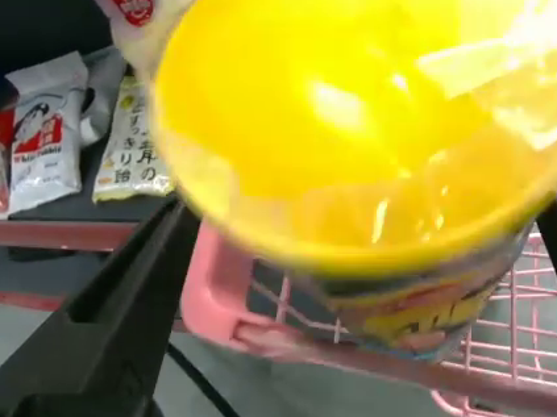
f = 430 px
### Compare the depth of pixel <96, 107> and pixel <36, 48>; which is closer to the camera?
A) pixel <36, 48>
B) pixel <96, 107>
B)

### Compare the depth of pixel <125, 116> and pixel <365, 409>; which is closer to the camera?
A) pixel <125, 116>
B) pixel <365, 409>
A)

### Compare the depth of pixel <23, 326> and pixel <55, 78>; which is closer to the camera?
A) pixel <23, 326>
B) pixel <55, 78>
B)

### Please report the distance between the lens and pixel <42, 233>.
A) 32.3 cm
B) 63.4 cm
B)

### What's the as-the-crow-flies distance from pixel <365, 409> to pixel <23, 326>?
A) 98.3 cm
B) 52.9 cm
A)

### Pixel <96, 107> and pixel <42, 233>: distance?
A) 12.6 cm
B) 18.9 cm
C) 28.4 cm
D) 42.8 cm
B)

